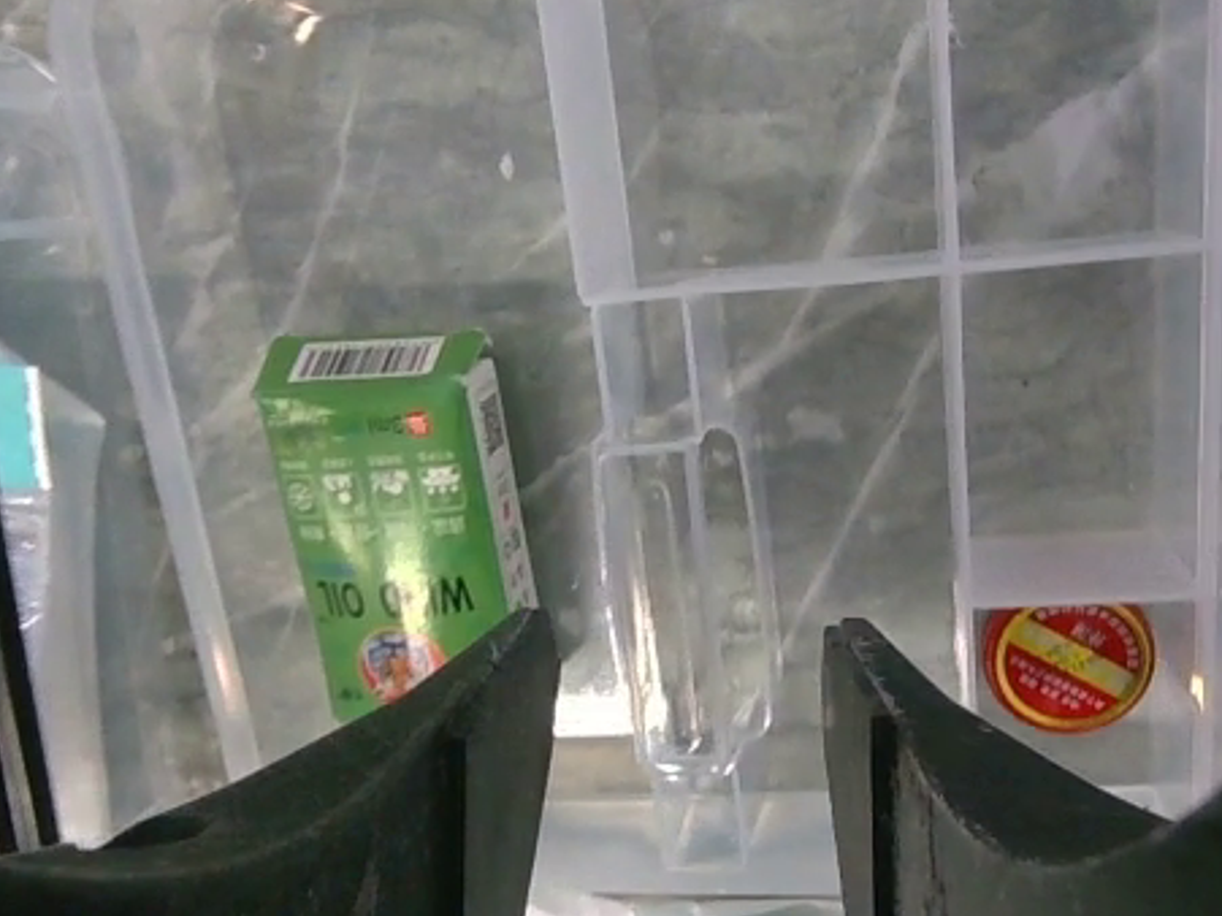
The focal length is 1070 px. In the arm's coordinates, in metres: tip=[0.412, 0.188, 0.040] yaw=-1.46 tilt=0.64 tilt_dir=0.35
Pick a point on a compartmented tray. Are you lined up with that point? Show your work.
Compartmented tray: pixel (765, 79)
Going straight down, the gripper lands at: (741, 559)
Gap right in the image: about 0.002 m
Gap up in the image: about 0.075 m
Image right, in the arm's axes = (cos(yaw), sin(yaw)) = (cos(-1.46), sin(-1.46)) = (0.111, -0.994)
Image up, in the arm's axes = (-sin(yaw), cos(yaw)) = (0.994, 0.111)
Move = gap right * image right + gap up * image up = 0.002 * (0.111, -0.994) + 0.075 * (0.994, 0.111) = (0.075, 0.006) m
Goal = tip + move = (0.412, 0.188) + (0.075, 0.006) = (0.487, 0.194) m
Distance to move = sqrt(0.075^2 + 0.006^2) = 0.075 m
Lined up (within 0.02 m)? 0.075 >= 0.02, so no
